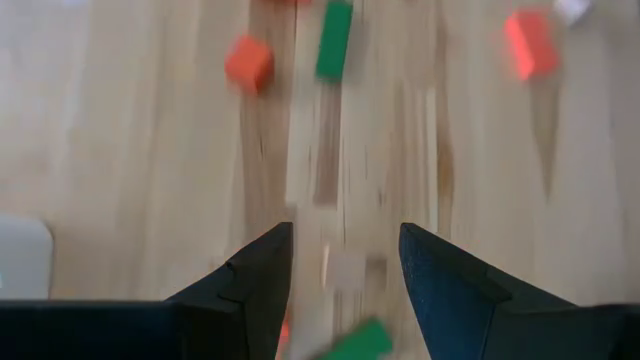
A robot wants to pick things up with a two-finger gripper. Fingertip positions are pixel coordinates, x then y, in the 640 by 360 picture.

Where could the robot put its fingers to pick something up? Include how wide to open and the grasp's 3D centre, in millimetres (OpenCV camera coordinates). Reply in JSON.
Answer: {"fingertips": [[226, 56], [276, 87]], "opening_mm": 50, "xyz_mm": [-60, -95, 276]}

